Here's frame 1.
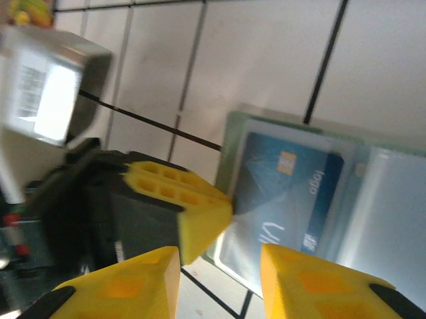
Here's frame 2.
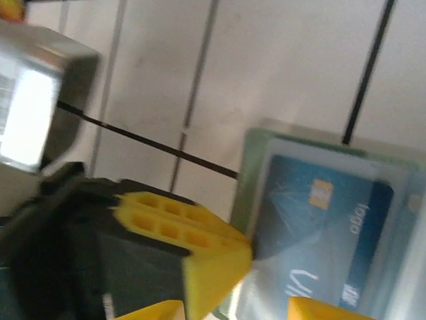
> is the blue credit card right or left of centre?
Right
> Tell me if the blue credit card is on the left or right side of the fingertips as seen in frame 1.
Right
